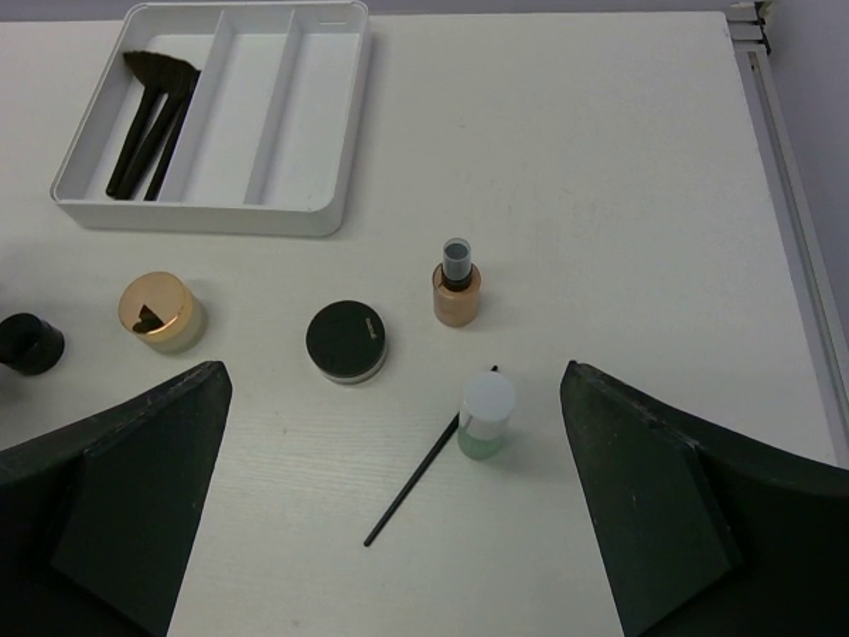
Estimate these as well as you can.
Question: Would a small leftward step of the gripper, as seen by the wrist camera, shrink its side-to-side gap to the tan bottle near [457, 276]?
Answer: no

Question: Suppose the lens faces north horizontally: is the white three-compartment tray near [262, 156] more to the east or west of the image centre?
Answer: west

